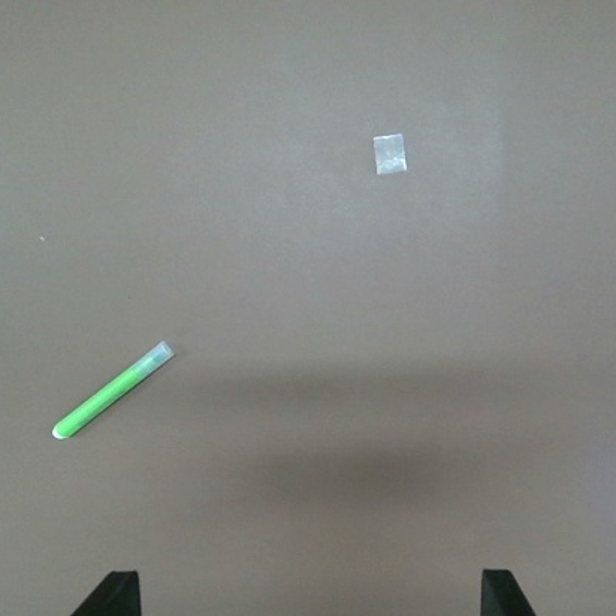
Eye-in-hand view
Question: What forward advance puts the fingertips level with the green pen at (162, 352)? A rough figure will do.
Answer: Approximately 0.34 m.

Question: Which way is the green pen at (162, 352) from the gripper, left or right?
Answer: Left.

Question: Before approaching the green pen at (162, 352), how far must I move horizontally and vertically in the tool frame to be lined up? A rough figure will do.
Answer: 0.15 m to the left, then 0.04 m up.

